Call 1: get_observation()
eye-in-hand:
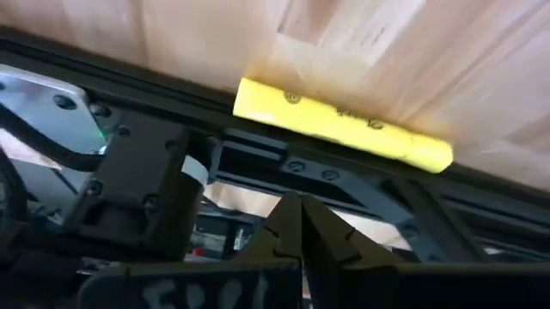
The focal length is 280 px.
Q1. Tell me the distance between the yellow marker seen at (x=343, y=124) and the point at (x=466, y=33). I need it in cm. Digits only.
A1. 5.9

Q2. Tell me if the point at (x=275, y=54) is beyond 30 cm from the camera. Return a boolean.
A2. false

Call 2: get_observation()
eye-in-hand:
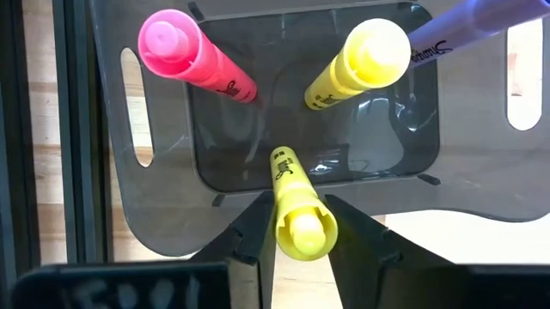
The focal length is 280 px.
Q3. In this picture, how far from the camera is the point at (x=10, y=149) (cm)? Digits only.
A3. 18.1

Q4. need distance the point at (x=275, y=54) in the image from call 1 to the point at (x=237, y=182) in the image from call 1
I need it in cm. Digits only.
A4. 10.1

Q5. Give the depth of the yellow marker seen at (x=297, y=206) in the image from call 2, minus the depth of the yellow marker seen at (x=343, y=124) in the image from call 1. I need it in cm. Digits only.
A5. -5.0

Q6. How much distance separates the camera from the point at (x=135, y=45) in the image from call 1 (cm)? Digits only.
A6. 12.6

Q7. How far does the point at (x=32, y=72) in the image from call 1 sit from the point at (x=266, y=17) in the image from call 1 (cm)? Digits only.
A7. 10.6

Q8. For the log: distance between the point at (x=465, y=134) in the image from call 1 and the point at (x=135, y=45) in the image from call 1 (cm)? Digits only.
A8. 17.1

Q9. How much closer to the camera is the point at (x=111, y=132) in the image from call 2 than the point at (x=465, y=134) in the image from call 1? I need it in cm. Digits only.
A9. 2.7

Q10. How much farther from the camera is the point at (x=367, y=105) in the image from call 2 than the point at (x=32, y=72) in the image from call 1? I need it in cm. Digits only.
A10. 7.5

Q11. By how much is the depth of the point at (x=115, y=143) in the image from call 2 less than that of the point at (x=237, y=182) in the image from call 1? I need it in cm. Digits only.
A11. 7.4

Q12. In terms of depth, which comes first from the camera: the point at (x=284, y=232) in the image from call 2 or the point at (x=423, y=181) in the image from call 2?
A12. point at (x=284, y=232) in the image from call 2

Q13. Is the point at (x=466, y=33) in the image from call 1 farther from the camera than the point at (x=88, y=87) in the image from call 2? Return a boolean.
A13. false

